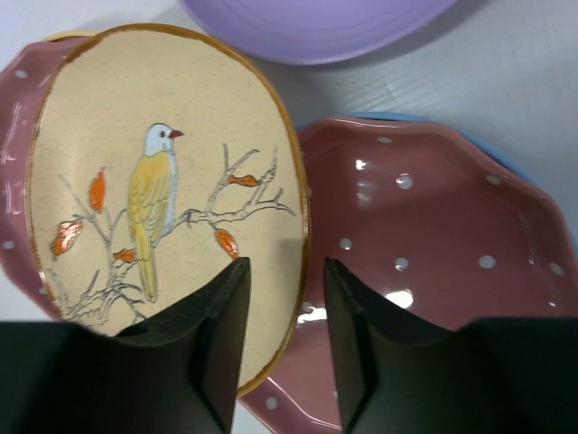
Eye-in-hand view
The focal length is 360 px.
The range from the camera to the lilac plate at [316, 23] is eighteen centimetres.
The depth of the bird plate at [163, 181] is nineteen centimetres.
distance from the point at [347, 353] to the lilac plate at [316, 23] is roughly sixteen centimetres
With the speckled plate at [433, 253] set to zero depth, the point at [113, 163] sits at four centimetres.
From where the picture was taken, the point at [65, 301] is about twenty-three centimetres away.
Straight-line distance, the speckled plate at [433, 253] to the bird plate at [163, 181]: fourteen centimetres.
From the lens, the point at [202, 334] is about seven centimetres away.
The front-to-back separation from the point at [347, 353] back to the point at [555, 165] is seven centimetres.
